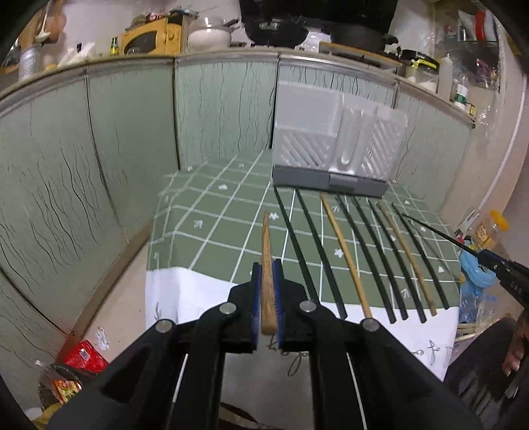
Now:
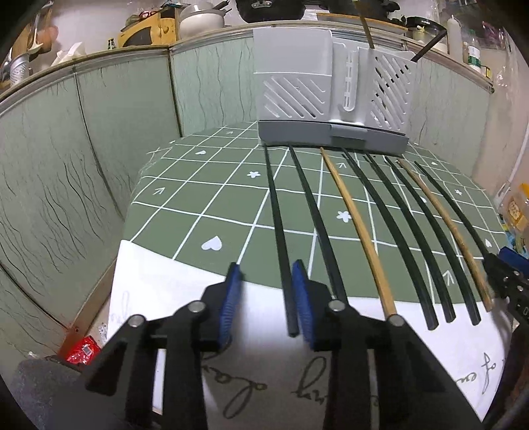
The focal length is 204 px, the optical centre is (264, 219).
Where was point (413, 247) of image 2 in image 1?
[382, 273]
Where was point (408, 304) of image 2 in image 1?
[377, 308]
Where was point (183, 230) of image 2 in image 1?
[232, 261]
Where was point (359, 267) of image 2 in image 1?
[349, 287]
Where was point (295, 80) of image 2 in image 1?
[308, 137]
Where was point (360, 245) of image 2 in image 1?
[349, 273]
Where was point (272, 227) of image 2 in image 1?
[296, 261]
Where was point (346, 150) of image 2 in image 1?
[339, 194]
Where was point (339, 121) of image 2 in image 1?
[336, 170]
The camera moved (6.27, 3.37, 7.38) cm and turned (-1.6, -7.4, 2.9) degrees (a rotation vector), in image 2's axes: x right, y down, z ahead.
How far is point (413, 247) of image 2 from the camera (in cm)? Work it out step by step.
In image 1: (382, 273)
Lens distortion: too large to triangulate
Estimated depth ≈ 13.3 cm
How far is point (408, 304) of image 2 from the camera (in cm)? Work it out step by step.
In image 1: (377, 308)
Lens distortion: too large to triangulate
Estimated depth ≈ 9.9 cm
